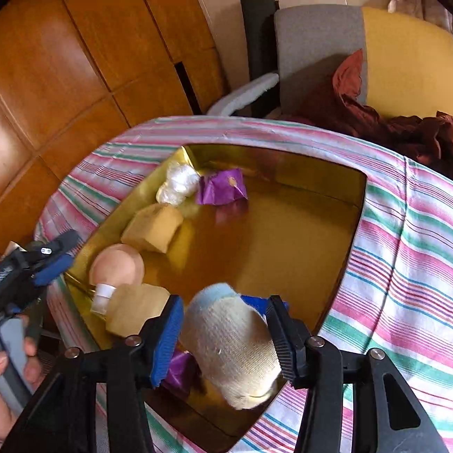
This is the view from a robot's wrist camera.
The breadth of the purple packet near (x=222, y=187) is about 39 mm.
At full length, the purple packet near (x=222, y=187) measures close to 58 mm.
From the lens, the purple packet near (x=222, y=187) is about 248 mm away.
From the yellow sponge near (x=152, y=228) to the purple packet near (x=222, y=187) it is 94 mm.
